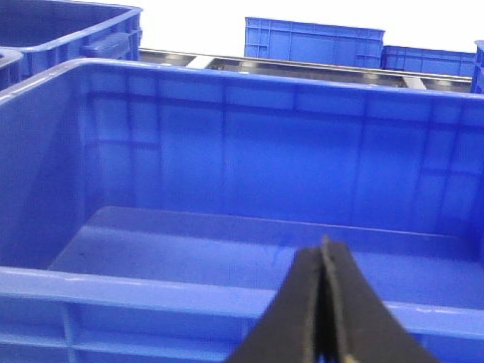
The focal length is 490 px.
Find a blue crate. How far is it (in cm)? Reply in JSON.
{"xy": [270, 39], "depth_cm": 152.0}
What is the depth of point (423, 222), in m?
0.529
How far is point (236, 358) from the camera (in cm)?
7.1
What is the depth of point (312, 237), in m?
0.508
